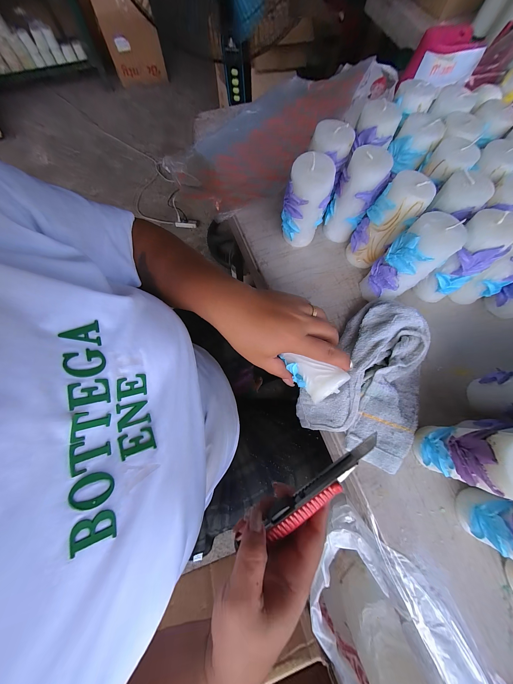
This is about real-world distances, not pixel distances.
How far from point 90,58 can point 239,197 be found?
221.0 centimetres

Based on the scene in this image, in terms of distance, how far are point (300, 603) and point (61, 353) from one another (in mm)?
238

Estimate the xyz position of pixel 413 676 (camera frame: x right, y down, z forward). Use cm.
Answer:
(21.2, 45.1, 30.9)

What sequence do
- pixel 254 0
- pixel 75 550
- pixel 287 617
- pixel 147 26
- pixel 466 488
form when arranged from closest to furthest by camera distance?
pixel 75 550
pixel 287 617
pixel 466 488
pixel 254 0
pixel 147 26

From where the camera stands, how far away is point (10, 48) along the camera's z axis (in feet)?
4.330

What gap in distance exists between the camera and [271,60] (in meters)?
0.981

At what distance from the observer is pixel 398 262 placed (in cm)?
25.2

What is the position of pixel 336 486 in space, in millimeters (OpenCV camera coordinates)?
(65, 119, 188)

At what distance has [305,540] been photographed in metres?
0.190

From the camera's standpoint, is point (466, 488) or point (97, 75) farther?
point (97, 75)

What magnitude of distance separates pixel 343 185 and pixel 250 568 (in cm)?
39.0

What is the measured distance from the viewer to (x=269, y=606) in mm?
160

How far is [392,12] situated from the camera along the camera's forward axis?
59.2cm

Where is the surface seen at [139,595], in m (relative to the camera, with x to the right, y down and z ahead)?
(-0.074, 0.160, 0.145)

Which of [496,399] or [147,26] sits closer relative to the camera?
[496,399]

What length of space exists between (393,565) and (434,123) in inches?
19.75

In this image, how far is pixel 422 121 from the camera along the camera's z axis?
0.917 ft

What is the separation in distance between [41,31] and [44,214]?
2352 millimetres

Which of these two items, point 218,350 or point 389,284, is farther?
point 218,350

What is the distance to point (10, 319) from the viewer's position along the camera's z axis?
13.2 cm

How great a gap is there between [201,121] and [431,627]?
76.9 centimetres

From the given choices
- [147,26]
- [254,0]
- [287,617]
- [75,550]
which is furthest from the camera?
[147,26]

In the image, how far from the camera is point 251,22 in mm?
457
